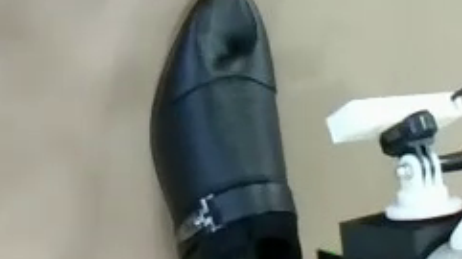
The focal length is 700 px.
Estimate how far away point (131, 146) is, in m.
0.51
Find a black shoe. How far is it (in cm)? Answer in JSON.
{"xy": [217, 152], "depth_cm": 47.2}
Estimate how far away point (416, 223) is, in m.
0.33
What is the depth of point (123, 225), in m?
0.52
